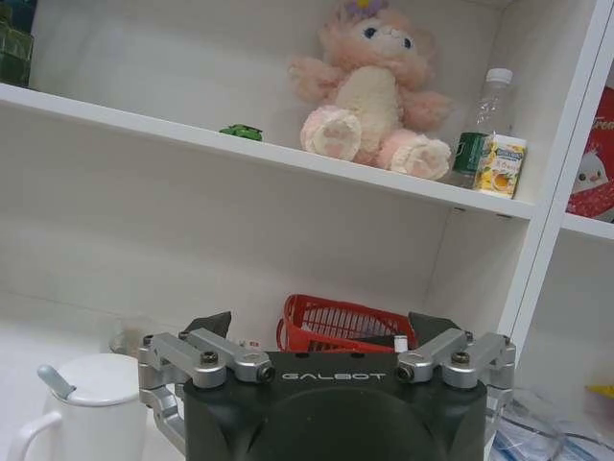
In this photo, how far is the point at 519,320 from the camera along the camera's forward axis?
0.46 meters

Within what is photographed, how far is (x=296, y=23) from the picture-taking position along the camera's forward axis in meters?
0.64

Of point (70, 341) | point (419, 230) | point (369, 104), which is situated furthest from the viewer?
point (419, 230)

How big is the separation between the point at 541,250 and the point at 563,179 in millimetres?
87

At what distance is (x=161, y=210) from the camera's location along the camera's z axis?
2.223 feet

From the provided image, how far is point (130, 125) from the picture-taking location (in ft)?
1.39

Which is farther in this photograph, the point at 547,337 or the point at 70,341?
the point at 547,337

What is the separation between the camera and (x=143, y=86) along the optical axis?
0.65 m

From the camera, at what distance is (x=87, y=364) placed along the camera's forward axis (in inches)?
14.38

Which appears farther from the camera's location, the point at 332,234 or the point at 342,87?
the point at 332,234

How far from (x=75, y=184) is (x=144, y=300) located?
0.24 meters

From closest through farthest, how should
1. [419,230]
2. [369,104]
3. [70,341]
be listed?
1. [369,104]
2. [70,341]
3. [419,230]

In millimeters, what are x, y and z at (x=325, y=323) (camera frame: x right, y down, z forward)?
(43, 165, 694)

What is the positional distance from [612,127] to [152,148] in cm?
76.3

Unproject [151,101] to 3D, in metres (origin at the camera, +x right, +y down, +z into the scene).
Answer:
(-0.265, -0.232, 0.652)

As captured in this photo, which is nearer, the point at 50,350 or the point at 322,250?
the point at 50,350

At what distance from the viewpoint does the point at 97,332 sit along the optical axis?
62.3 centimetres

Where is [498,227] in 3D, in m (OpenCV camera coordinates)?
(0.269, -0.010, 0.512)

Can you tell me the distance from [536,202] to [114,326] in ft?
2.16

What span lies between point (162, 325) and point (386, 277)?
0.43 metres

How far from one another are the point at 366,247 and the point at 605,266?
0.46m

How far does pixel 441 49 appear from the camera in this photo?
2.103 ft

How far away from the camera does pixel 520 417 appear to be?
576 millimetres
